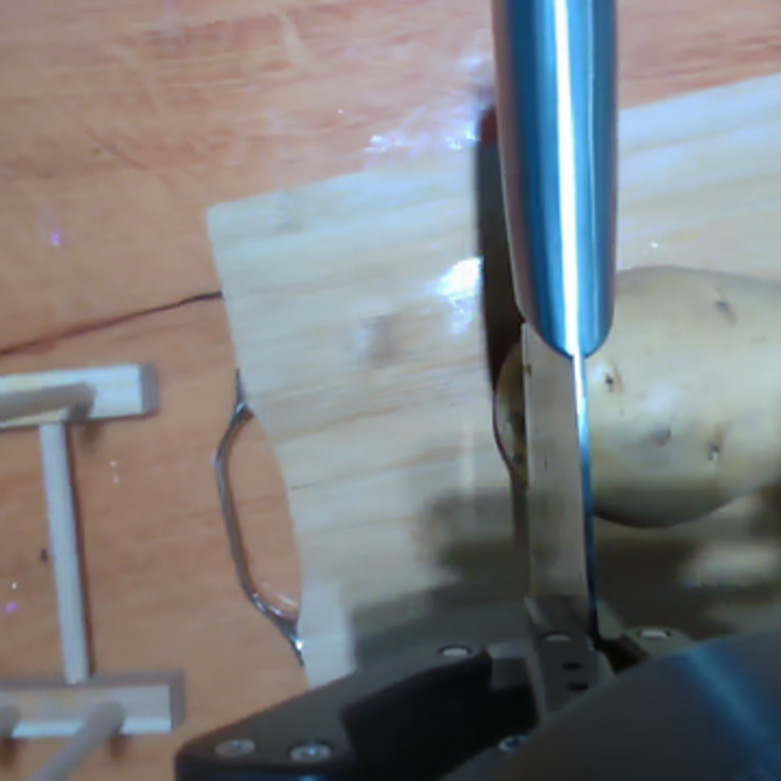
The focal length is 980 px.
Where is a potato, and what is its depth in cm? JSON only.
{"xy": [738, 365], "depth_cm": 30.4}
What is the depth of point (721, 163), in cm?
35.9
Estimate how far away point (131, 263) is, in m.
0.390
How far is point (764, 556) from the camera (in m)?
0.364
